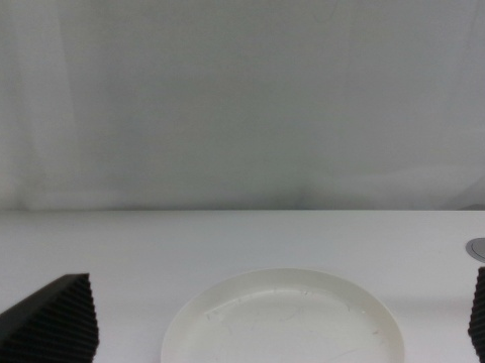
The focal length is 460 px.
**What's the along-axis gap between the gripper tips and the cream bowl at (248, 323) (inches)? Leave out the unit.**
8.9

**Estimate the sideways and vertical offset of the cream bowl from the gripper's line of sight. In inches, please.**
left: 0.9 / down: 6.9

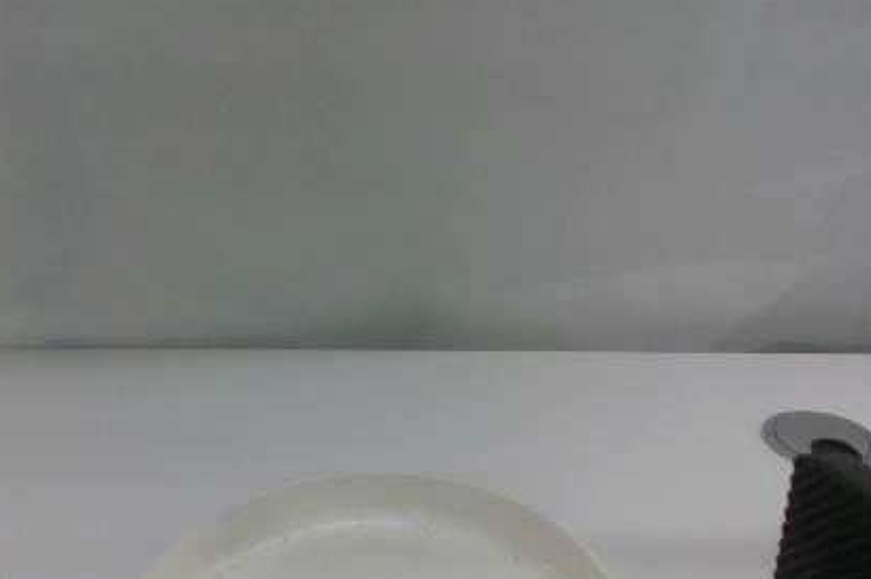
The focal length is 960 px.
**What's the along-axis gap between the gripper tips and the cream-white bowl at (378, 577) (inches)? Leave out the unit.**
9.1

